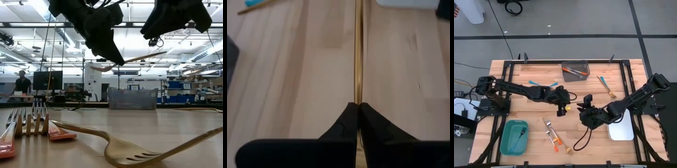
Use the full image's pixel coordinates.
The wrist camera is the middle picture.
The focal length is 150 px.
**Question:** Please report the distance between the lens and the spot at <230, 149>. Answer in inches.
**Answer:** 8.6 in.

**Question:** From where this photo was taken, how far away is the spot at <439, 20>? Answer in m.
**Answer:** 0.289 m.

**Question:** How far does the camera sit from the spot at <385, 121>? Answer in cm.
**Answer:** 7.4 cm.

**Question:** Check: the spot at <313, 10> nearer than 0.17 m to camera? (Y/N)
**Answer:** N.

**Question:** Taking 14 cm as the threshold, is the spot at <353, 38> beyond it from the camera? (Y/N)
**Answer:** Y.

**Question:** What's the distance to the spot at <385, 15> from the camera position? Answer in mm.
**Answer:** 303 mm.

